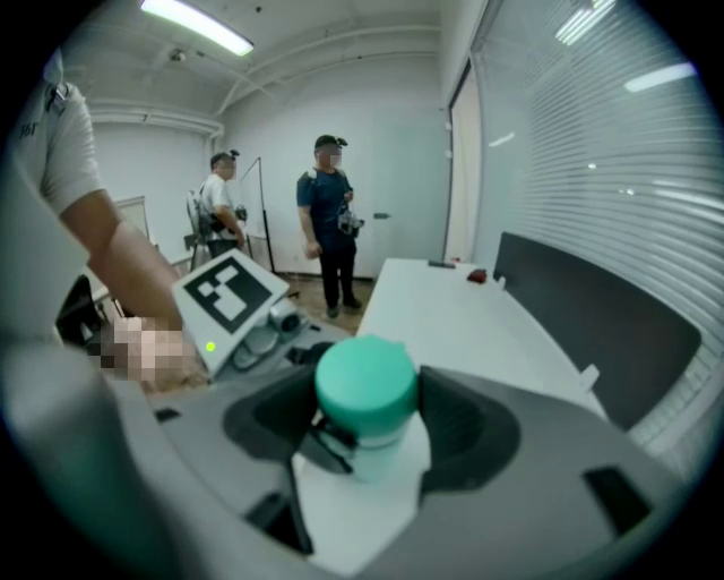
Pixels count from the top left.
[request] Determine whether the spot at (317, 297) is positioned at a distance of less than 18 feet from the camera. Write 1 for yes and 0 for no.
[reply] 1
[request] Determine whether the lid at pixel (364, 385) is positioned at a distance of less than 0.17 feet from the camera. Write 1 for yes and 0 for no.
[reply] 0
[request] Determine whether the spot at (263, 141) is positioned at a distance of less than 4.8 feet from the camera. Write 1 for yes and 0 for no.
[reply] 0
